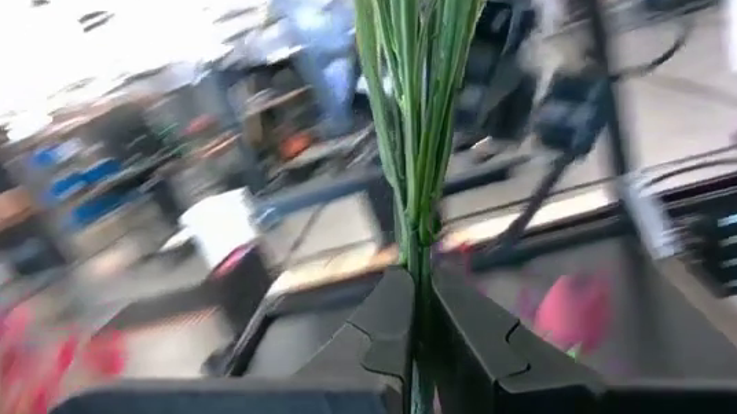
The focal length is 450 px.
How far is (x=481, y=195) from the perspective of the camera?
1.148m

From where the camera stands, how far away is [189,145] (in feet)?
14.040

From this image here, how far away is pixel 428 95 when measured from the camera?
4.24 inches

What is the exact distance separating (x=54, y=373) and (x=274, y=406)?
0.385 meters

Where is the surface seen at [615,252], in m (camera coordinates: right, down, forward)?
(0.418, 0.077, 0.737)

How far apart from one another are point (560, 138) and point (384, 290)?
0.304 meters

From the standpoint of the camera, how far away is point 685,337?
0.530 m

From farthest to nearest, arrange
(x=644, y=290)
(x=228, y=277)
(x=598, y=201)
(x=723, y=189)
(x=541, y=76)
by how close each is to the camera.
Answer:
1. (x=228, y=277)
2. (x=598, y=201)
3. (x=723, y=189)
4. (x=644, y=290)
5. (x=541, y=76)

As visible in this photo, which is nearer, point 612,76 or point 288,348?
point 612,76

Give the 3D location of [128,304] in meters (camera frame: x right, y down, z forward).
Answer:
(-1.958, 0.799, 3.668)

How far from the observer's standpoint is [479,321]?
0.244 ft

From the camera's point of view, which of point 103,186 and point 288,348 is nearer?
point 288,348

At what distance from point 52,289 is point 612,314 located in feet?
15.488

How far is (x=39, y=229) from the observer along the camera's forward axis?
395.6cm

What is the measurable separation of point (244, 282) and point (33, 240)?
8.228ft

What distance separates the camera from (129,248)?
430.0 centimetres

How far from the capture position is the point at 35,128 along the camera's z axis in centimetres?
383.5

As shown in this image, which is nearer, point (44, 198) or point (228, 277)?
point (228, 277)

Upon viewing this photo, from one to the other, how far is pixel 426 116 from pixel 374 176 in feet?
3.501

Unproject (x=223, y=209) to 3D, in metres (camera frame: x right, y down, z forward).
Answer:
(-1.069, 0.021, 3.320)

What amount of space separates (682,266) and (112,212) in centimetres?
452.9

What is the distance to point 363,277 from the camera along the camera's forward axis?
932 mm

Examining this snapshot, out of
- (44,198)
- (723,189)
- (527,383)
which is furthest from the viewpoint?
(44,198)
